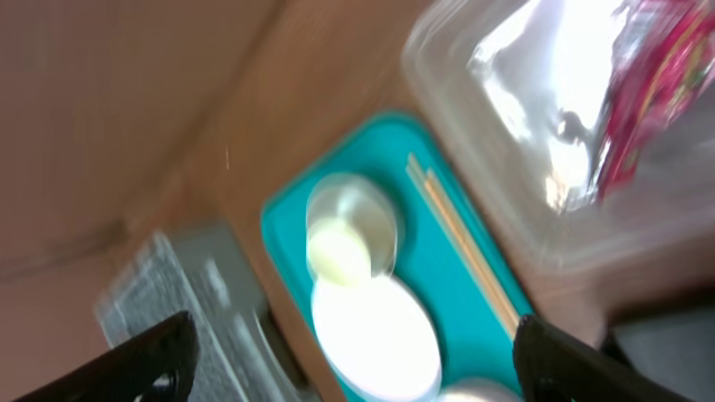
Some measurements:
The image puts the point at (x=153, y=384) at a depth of 8cm.
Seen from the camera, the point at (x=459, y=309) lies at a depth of 39cm.
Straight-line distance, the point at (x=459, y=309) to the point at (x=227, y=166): 40cm.
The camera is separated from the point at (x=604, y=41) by 27cm.
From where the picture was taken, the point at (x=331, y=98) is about 43cm away.
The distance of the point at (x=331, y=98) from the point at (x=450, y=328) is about 30cm.
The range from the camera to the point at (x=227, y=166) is 58cm.
